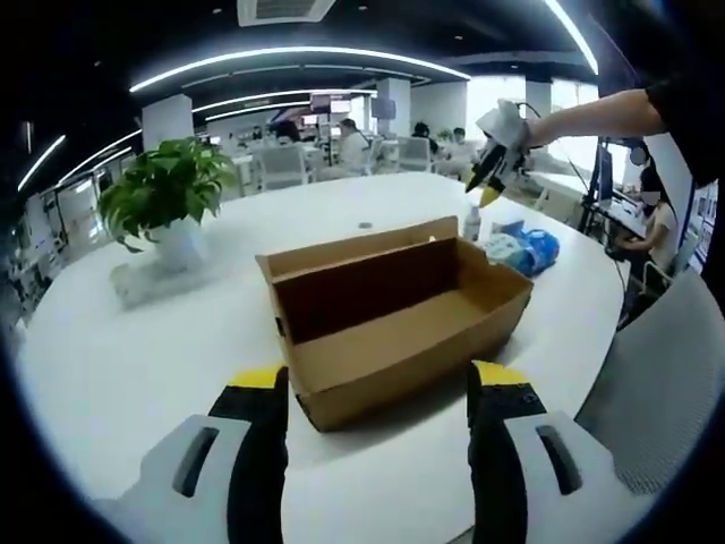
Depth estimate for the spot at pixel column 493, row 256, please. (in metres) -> about 0.360 meters
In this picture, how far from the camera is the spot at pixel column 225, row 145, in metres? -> about 4.029 meters
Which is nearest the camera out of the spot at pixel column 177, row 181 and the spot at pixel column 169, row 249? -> the spot at pixel column 177, row 181
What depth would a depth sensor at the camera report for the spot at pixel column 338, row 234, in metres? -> about 0.580 meters
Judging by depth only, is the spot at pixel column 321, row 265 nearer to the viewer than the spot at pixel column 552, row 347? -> no
